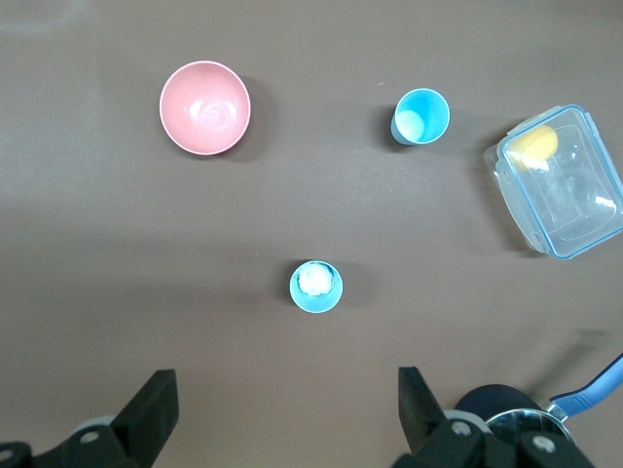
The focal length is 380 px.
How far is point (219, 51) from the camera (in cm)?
59.0
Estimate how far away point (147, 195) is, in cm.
61.3
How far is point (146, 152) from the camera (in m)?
0.606
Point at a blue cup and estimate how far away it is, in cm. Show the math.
Position in the image: (421, 121)
Opposite edges: (420, 89), (420, 143)
Size in the image = 143 - 89 = 54 px
Actual size: about 8.2 cm
Depth = focal length * actual size / size in the image = 380 * 8.2 / 54 = 57.7 cm
